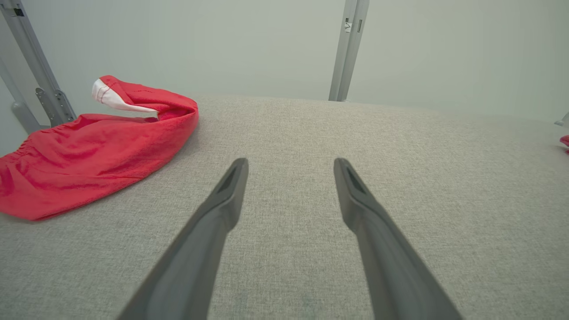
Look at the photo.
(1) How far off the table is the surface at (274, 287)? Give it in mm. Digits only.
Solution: 0
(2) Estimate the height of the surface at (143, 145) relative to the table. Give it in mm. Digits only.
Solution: 37
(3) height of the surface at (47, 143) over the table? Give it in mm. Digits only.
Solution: 26
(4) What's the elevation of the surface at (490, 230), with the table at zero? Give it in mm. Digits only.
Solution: 0
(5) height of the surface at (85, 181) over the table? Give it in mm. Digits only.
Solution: 19
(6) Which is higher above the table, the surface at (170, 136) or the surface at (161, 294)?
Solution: surface at (161, 294)
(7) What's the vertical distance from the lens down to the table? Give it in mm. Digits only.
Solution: 182
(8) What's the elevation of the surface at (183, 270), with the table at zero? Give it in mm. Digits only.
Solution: 118
